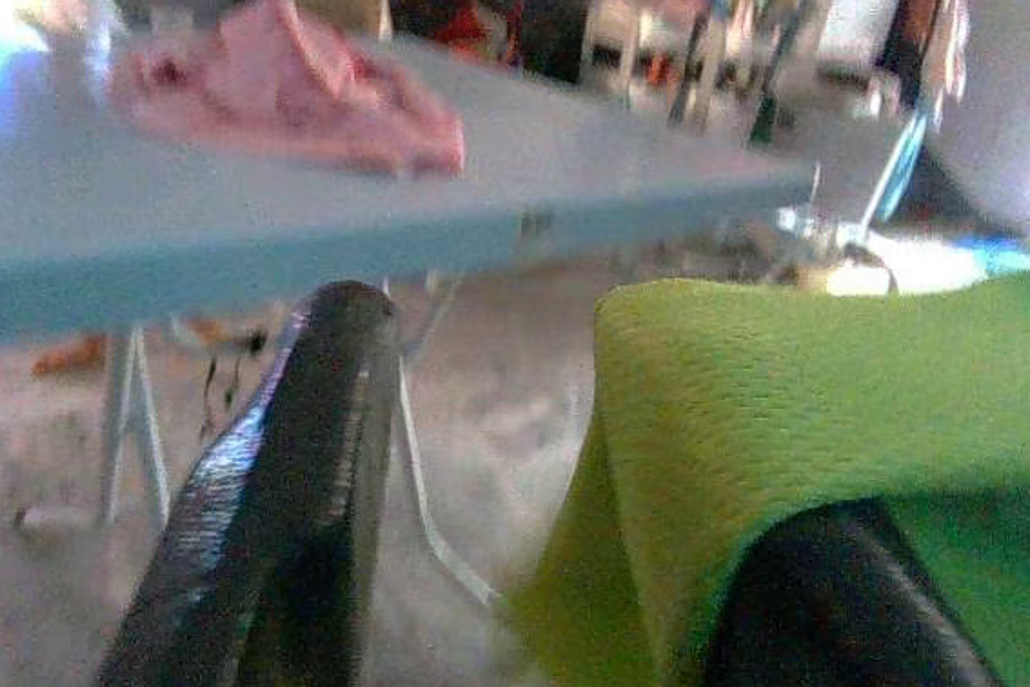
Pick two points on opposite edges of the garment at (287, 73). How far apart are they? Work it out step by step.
True size ≈ 22.8 cm
Edge pixels: (133, 51), (433, 94)
Size in pixels = √((433 − 133)² + (94 − 51)²) = 303 px
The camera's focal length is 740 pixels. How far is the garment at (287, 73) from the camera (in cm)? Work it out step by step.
Distance = focal length × true size ÷ size in pixels = 740 × 22.8 ÷ 303 = 55.7 cm
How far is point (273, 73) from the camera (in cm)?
52.2
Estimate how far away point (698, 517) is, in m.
0.065
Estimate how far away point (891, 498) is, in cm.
6.2
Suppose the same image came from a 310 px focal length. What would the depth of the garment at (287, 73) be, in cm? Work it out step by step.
Distance = focal length × true size ÷ size in pixels = 310 × 22.8 ÷ 303 = 23.3 cm
